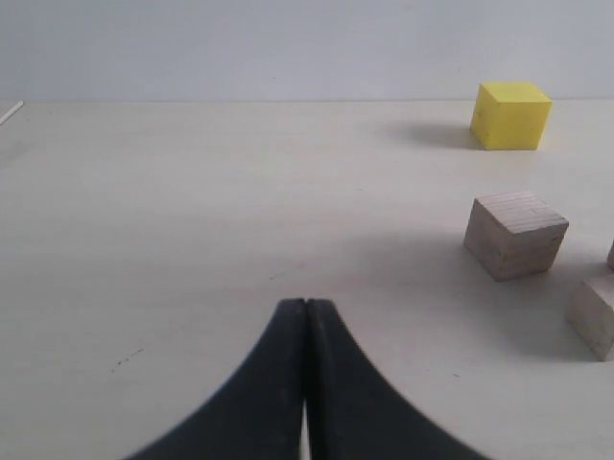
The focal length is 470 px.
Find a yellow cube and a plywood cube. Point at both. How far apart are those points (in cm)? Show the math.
Yellow cube: pixel (512, 110), depth ≈ 51.6 cm
Plywood cube: pixel (514, 234), depth ≈ 34.6 cm
Difference in the image plane ≈ 14.5 cm
Depth difference = 51.6 - 34.6 = 17.0 cm
Straight-line distance = √(difference in the image plane² + depth difference²) = √(14.5² + 17.0²) = 22.3 cm
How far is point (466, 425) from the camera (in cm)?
27.9
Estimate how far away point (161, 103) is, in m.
0.655
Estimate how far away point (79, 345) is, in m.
0.325
